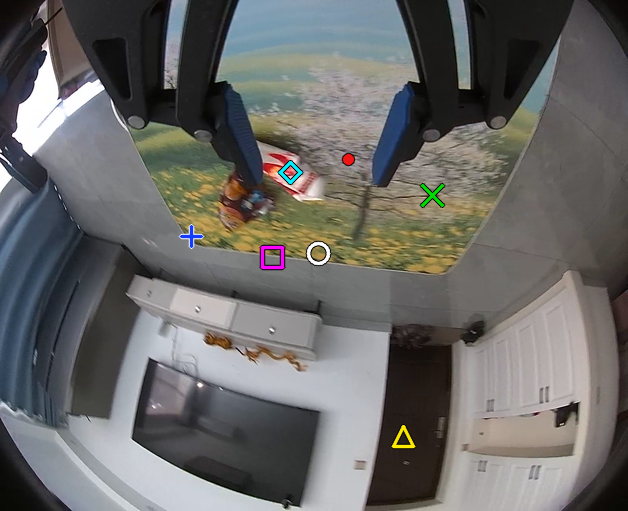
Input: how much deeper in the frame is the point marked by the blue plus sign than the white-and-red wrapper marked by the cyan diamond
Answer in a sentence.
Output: The depth of the point marked by the blue plus sign exceeds that of the white-and-red wrapper marked by the cyan diamond by 20.5 cm.
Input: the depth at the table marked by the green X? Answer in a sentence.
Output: The camera is separated from the table marked by the green X by 31.8 cm.
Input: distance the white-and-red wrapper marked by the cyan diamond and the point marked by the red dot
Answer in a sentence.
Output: From the white-and-red wrapper marked by the cyan diamond to the point marked by the red dot it is 7.8 cm.
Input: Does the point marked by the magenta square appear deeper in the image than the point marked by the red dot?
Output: yes
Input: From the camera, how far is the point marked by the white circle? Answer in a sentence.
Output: The distance from the camera to the point marked by the white circle is 48.0 cm.
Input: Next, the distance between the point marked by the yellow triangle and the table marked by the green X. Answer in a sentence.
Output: The real-world distance between the point marked by the yellow triangle and the table marked by the green X is approximately 260.9 cm.
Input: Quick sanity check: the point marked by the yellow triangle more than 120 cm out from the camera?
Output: yes
